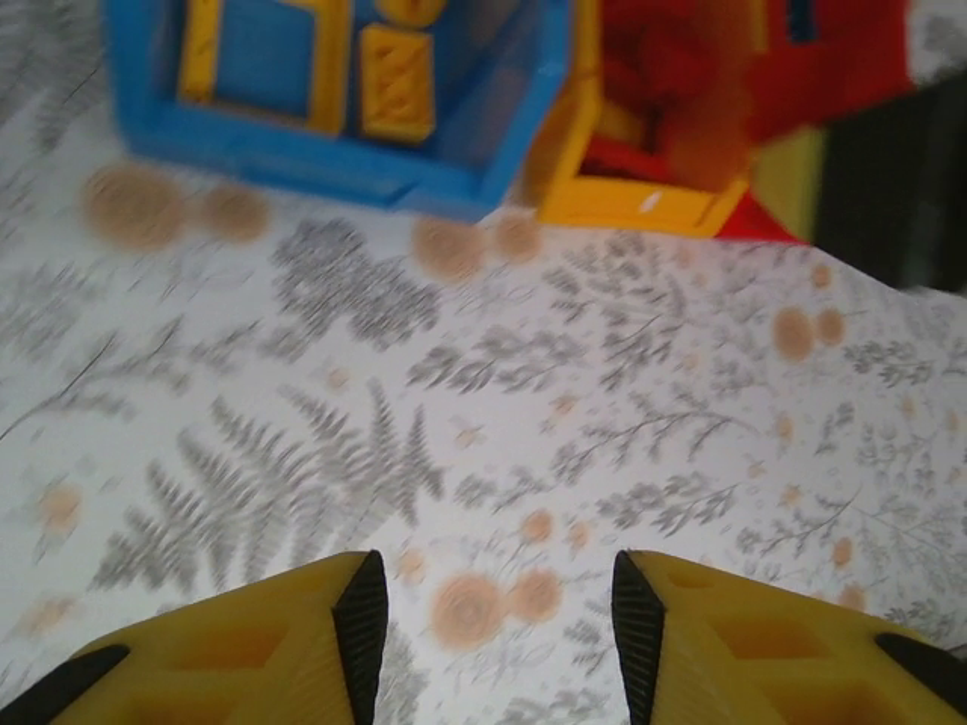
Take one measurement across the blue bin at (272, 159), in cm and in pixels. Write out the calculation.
Actual span ≈ 16.0 cm
Edges: (115, 111), (549, 111)
Span in pixels = 549 - 115 = 434 px
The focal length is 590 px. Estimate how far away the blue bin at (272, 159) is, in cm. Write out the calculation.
Distance = focal length × actual span / span in pixels = 590 × 16.0 / 434 = 21.8 cm
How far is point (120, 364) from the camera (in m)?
0.253
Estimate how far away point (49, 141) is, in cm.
24.7
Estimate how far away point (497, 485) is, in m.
0.319
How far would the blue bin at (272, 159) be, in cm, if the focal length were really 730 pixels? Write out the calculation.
Distance = focal length × actual span / span in pixels = 730 × 16.0 / 434 = 26.9 cm
